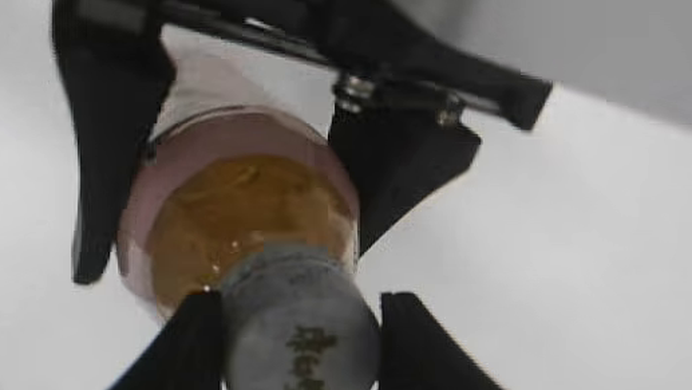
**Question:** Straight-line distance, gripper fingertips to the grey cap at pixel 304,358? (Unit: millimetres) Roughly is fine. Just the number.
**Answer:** 14

